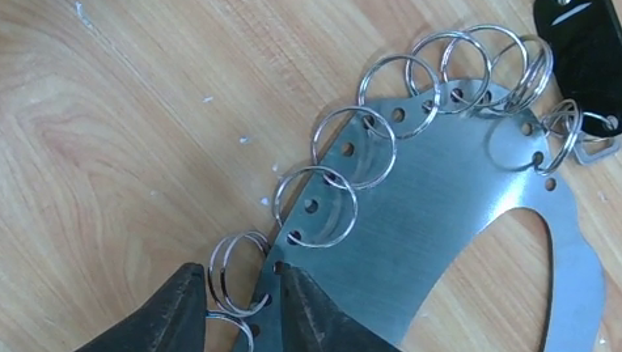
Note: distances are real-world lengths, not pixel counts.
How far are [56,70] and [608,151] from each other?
16.8 centimetres

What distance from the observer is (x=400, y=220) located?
168mm

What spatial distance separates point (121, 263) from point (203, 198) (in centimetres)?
2.8

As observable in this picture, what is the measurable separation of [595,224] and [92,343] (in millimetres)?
167

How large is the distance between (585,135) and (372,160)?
6.9 cm

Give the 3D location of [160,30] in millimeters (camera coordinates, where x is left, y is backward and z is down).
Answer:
(39, -145, -38)

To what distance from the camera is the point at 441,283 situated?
0.177 meters

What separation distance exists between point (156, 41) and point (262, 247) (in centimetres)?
6.3

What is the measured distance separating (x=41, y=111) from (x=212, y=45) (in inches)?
1.87

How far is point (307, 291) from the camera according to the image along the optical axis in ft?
0.384

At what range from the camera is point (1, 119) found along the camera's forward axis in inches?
5.26

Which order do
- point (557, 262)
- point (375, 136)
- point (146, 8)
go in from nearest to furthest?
point (146, 8) → point (375, 136) → point (557, 262)

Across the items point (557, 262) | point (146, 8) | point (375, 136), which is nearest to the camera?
point (146, 8)

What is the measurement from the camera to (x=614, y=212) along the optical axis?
0.196 meters

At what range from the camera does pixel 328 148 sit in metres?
0.162

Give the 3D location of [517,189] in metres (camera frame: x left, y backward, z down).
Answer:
(-0.063, -0.181, 0.004)

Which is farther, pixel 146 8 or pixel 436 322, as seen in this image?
pixel 436 322

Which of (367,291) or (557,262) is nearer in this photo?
(367,291)

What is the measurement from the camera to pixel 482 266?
0.181 metres

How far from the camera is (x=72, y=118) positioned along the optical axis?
0.139 meters

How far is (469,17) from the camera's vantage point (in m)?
0.173

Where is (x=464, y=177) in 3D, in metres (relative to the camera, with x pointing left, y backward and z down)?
(-0.045, -0.174, 0.001)
